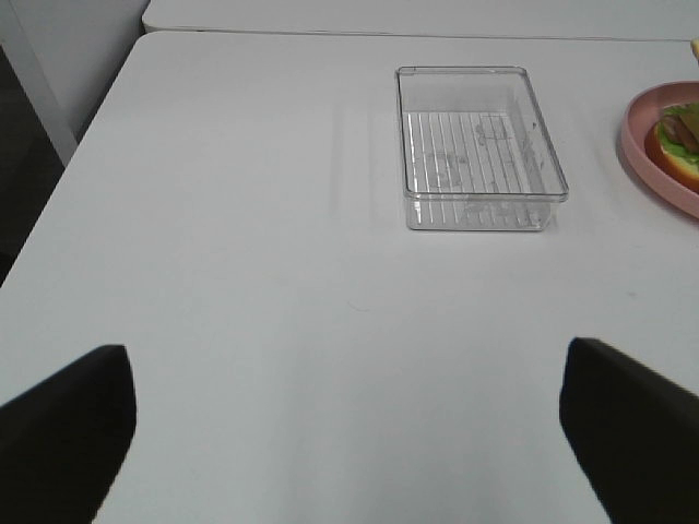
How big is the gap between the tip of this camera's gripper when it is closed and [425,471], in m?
0.255

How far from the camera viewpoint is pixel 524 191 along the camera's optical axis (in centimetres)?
51.3

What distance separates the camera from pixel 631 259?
0.459 metres

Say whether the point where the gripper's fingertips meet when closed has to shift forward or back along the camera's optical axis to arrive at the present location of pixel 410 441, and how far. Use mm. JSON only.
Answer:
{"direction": "forward", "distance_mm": 234}

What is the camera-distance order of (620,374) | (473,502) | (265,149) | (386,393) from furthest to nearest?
(265,149) → (386,393) → (473,502) → (620,374)

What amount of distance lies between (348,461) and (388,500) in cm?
3.3

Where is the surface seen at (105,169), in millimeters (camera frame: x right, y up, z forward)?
(-235, 67, 527)

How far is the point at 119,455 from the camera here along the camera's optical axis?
113 mm

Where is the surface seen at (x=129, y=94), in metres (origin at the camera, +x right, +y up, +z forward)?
(-0.244, 0.161, 0.609)

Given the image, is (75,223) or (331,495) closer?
(331,495)

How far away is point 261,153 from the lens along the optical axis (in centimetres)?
54.5

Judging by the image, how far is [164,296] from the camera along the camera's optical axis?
0.430m

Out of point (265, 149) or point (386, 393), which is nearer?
point (386, 393)

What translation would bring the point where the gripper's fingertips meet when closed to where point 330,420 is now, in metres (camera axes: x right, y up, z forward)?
(-0.011, -0.091, 0.244)

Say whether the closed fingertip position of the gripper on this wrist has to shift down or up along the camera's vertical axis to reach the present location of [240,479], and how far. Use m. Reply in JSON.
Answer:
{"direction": "down", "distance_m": 0.119}

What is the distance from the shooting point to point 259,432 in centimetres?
35.9

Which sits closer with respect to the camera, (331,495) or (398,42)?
(331,495)

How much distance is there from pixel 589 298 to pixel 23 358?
430 mm

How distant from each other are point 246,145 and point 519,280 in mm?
297

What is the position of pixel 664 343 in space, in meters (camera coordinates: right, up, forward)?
(0.237, -0.078, 0.406)

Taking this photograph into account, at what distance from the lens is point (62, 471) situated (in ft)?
0.305

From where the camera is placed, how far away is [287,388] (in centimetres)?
38.0

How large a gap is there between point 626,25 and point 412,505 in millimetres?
672

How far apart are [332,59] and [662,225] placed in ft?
1.322

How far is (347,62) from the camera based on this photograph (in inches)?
25.83

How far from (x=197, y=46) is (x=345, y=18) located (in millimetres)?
199

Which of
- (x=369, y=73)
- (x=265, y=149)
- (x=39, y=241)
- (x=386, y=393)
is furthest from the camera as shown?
(x=369, y=73)
